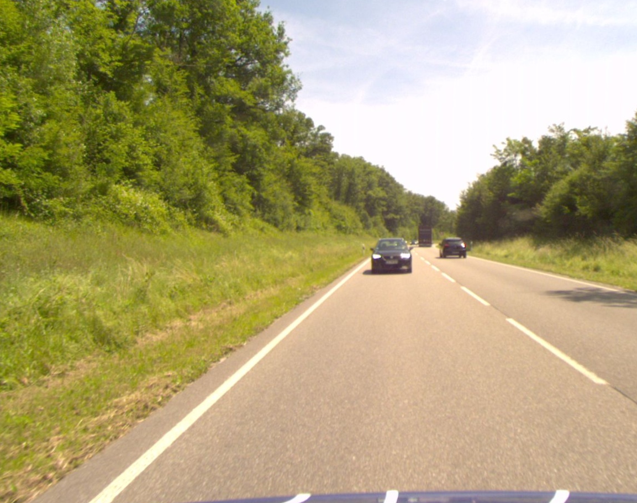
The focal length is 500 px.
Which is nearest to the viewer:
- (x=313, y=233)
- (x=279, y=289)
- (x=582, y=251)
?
(x=279, y=289)

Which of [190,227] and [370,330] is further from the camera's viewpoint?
[190,227]

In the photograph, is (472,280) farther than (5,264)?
Yes

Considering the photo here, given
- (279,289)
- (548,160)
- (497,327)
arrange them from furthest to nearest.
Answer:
(548,160), (279,289), (497,327)

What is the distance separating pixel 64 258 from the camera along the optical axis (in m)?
13.5

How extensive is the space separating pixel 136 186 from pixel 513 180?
3765cm

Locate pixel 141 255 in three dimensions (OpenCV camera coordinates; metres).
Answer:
(-5.33, 0.13, 16.73)

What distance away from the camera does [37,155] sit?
49.1 feet

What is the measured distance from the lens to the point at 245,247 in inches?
1071

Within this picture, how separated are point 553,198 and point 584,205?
4.75 meters

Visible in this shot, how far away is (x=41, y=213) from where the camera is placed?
1568cm

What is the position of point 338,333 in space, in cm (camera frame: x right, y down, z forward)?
(42, 144, 886)

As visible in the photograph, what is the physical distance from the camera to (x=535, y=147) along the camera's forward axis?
54197 millimetres

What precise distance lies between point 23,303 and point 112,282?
3.42 meters

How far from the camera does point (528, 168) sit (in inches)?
2105

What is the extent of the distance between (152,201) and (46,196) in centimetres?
683

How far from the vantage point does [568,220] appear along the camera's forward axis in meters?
34.6

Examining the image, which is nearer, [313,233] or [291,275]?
[291,275]

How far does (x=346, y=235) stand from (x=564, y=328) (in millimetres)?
69882

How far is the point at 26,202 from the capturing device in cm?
1535

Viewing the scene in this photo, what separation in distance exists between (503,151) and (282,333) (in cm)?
5437

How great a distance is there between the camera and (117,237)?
57.1 ft

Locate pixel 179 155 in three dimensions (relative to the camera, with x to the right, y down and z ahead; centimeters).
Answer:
(-743, -532, 2939)
